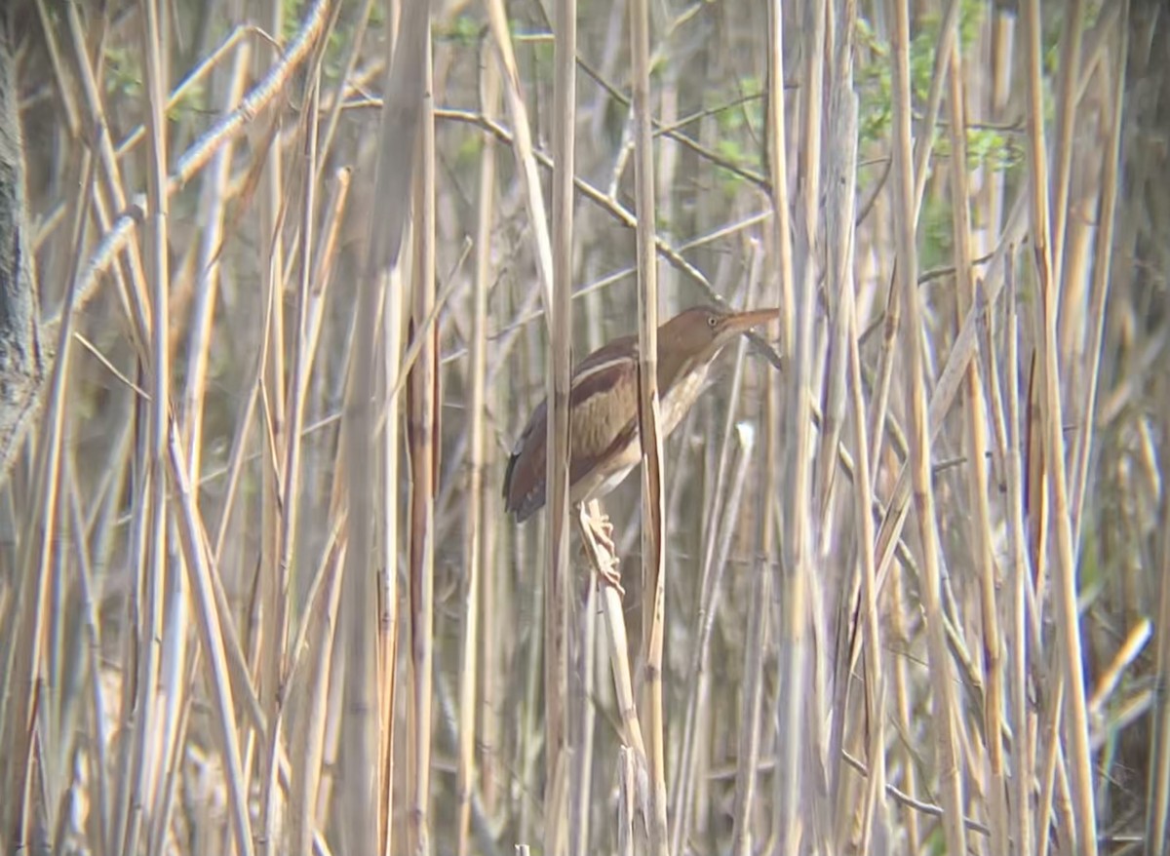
Measure longest side of the bird. A rough figure will do. Write numbers in words. one foot
Let me know the depth of the bird. A rough figure will do. Write numbers in words. six feet
Width of the bird greater than 0.62 feet? no
